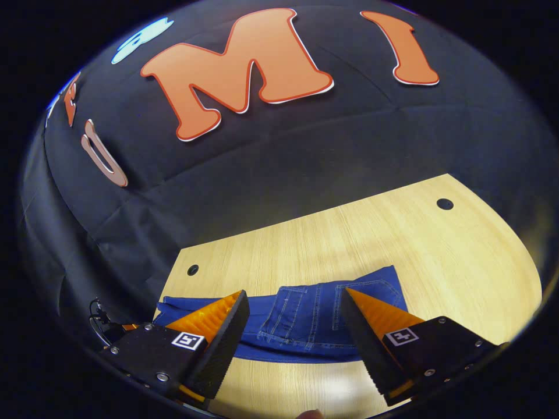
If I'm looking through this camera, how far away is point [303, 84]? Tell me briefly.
About 292 millimetres.
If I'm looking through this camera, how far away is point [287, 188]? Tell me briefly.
About 495 millimetres.
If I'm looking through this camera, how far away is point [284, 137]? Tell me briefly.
About 386 millimetres.
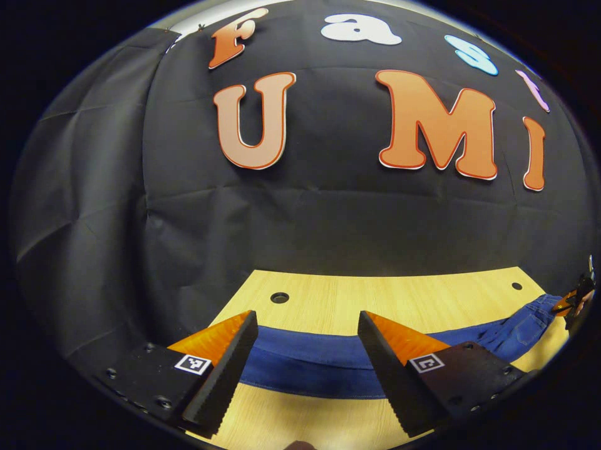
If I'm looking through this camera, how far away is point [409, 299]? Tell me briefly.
About 470 millimetres.
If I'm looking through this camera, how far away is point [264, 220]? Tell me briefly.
About 594 millimetres.
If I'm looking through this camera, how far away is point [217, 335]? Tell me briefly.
About 99 millimetres.
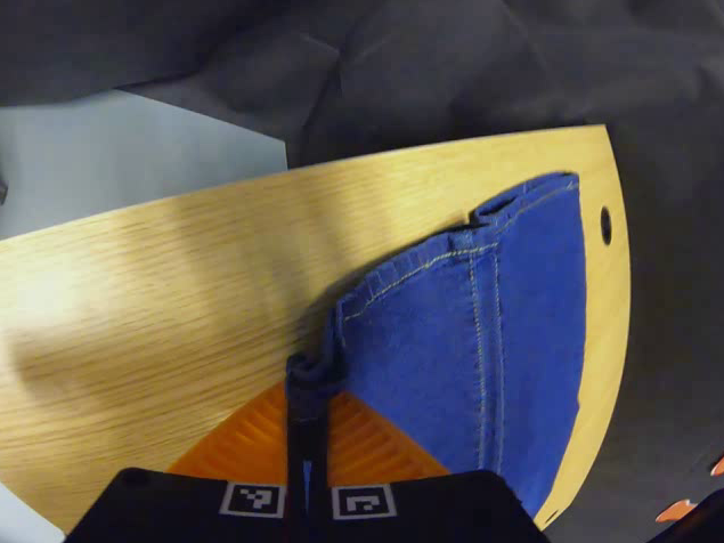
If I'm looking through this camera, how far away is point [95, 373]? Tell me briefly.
About 106 millimetres.
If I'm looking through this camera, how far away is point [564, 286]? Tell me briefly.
About 323 millimetres.
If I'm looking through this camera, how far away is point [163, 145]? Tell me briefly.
About 740 millimetres.
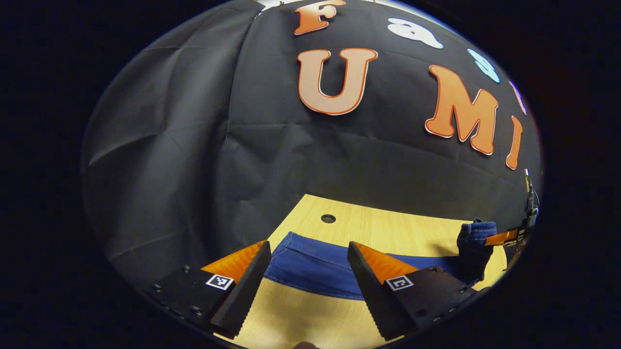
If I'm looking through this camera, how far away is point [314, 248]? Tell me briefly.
About 368 millimetres.
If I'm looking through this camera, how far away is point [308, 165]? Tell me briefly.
About 606 millimetres.
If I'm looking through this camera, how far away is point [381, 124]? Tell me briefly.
About 443 millimetres.
